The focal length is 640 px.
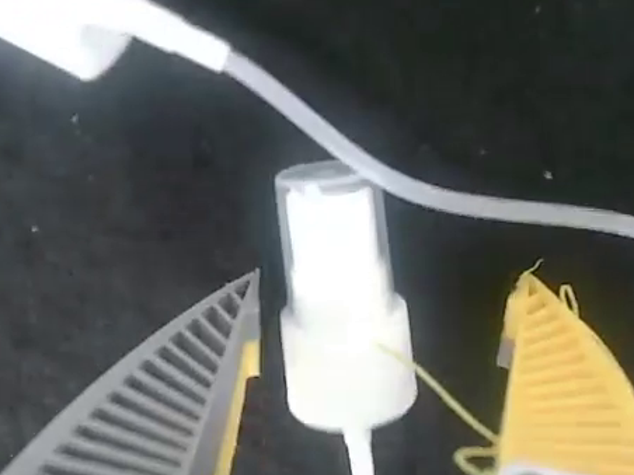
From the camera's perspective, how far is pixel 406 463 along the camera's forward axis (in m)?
0.153

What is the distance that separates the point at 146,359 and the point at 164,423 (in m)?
0.013

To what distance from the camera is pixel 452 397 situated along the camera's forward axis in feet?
0.480

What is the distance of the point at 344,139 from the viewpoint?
114mm

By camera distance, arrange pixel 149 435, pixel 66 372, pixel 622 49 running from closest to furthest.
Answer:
pixel 149 435 → pixel 622 49 → pixel 66 372

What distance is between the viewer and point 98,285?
0.137m

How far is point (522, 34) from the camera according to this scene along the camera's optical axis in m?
0.115

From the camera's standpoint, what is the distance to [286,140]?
0.410 ft

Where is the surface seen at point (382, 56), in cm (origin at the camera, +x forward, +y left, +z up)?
(11.7, -1.2, 3.4)

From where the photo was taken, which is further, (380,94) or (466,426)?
(466,426)

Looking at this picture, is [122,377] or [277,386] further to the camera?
[277,386]

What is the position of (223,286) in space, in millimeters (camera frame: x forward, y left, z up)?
(137, 20, -10)

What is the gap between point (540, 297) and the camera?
5.02 inches

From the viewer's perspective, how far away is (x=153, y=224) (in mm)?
131

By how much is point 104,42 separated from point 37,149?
3.2 cm

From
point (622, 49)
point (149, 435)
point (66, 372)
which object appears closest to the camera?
point (149, 435)

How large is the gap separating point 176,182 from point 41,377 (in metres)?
0.056

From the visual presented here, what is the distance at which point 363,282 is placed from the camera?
0.121 meters

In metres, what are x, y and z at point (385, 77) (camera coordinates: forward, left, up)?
(0.119, -0.013, 0.030)

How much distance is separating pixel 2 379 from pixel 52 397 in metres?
0.012

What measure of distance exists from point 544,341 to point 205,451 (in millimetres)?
59

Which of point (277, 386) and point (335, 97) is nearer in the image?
point (335, 97)

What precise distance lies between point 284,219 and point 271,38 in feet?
0.114
